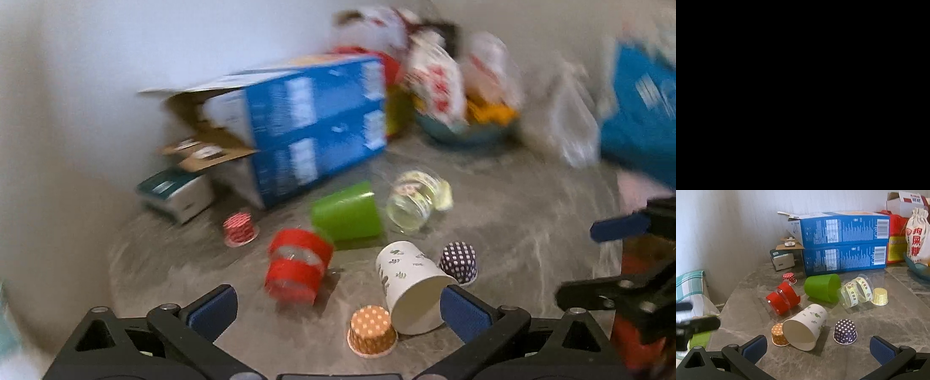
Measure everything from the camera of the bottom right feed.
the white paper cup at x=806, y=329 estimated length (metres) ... 0.09
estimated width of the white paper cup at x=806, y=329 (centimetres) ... 6
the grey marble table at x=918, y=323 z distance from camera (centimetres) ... 32
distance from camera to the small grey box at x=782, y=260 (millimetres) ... 635
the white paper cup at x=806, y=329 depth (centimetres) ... 27
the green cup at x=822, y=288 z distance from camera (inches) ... 16
